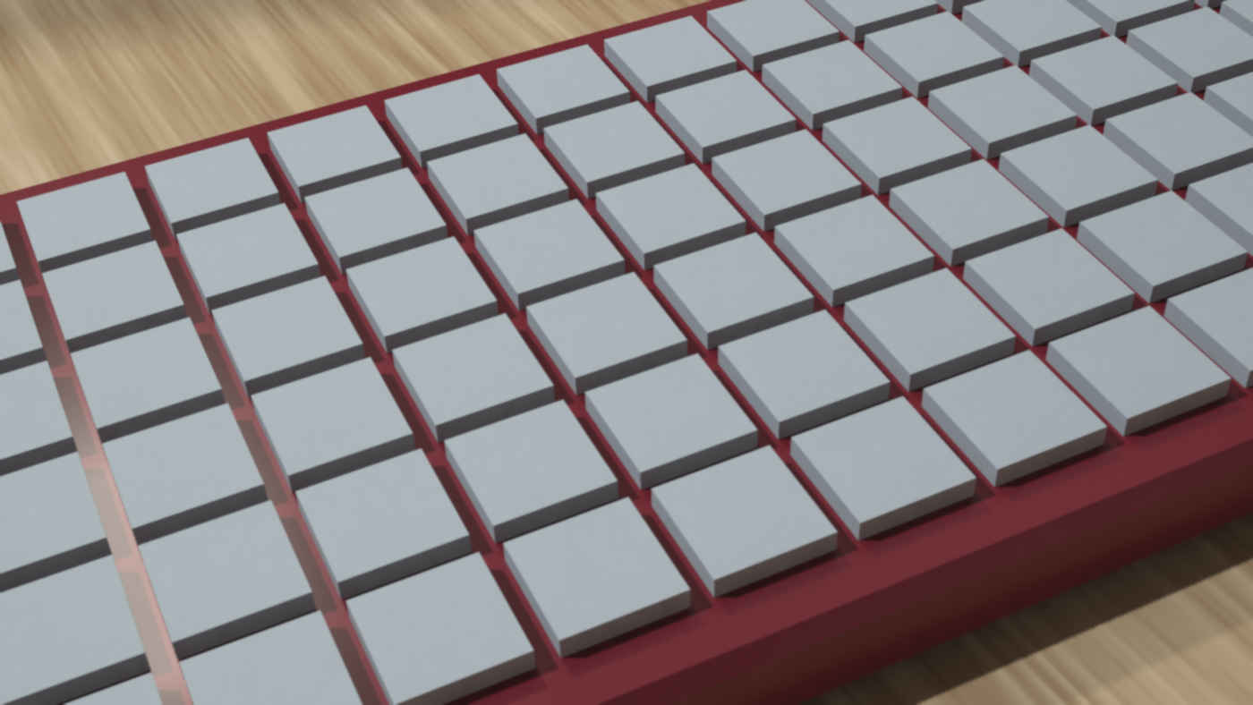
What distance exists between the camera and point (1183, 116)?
257mm

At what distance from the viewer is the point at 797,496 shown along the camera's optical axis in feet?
0.658

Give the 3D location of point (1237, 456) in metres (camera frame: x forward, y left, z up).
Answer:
(0.209, -0.075, -0.013)

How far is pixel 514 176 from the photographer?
0.823 ft

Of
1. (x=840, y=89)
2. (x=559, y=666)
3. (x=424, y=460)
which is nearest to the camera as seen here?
(x=559, y=666)

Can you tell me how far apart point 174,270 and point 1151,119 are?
146 millimetres

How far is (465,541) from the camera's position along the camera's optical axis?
198 millimetres

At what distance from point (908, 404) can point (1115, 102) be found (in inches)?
3.04

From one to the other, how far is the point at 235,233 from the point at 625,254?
0.182 feet

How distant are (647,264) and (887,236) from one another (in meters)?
0.034

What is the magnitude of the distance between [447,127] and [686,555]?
9.2 centimetres

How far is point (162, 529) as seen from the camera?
0.202 metres

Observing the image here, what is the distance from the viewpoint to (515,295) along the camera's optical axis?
231mm

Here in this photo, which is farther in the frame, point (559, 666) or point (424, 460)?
point (424, 460)

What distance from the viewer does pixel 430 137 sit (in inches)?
10.21

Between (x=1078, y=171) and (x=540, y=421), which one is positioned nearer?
(x=540, y=421)

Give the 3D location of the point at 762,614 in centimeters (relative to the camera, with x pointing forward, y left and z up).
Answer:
(19.1, -1.5, -2.9)

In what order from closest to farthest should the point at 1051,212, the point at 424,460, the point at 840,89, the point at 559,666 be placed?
the point at 559,666
the point at 424,460
the point at 1051,212
the point at 840,89

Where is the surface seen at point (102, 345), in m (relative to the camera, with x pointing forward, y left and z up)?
(0.225, 0.069, 0.001)

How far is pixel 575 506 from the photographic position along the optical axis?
0.203 meters

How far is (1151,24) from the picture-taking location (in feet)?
0.910

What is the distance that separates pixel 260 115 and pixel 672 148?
0.082 meters

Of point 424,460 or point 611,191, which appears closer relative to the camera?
point 424,460
